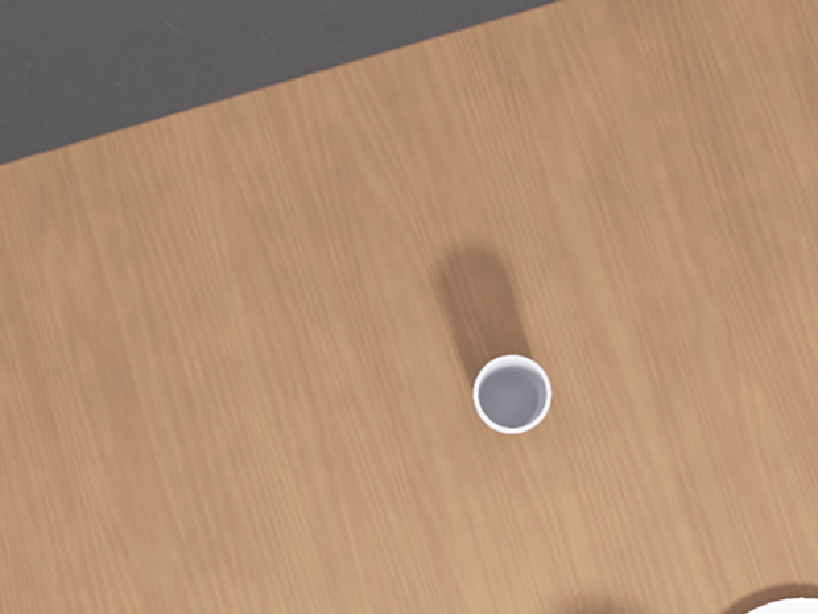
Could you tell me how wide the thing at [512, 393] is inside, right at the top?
1.7 inches
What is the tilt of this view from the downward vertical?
8°
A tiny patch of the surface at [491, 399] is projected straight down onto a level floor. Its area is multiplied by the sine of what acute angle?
90°
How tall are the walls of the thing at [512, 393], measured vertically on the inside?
2.6 inches
